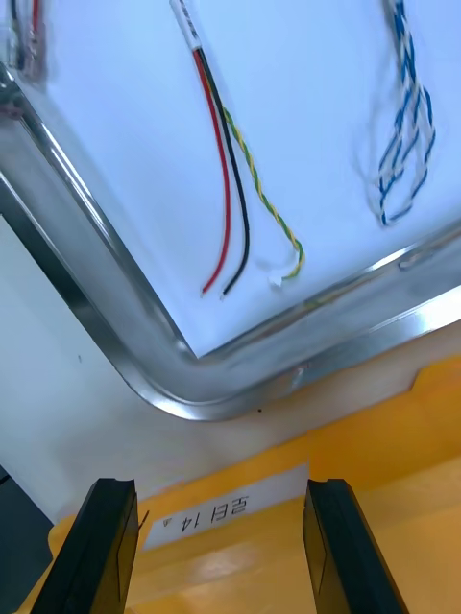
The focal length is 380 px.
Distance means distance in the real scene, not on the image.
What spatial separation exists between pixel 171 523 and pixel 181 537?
2.1 centimetres

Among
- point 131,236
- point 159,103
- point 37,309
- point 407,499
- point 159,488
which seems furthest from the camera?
point 159,488

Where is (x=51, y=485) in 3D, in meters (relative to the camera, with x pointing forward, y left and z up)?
(0.241, 0.110, -0.115)

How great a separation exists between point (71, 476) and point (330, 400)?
0.545ft

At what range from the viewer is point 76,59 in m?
0.152

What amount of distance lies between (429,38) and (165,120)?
0.101m

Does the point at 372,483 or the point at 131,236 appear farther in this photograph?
the point at 131,236

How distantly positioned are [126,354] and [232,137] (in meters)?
0.100

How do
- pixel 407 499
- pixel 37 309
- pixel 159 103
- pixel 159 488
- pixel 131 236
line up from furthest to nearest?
pixel 159 488, pixel 37 309, pixel 131 236, pixel 159 103, pixel 407 499

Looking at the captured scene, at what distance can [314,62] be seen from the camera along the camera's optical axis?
0.140m

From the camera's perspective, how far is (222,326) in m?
0.181

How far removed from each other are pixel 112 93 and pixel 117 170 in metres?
0.030

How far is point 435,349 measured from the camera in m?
0.174

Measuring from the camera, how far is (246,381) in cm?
16.3

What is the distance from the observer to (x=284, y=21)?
137mm

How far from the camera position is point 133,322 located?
0.554 feet

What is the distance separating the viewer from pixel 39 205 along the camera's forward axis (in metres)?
0.152

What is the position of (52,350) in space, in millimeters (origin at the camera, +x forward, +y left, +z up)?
(205, 92, -24)

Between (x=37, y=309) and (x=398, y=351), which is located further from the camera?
(x=37, y=309)

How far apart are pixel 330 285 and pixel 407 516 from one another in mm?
92

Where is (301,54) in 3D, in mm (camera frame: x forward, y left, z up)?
(140, -29, 94)

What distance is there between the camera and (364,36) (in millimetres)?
135

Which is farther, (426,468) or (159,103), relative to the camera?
(159,103)
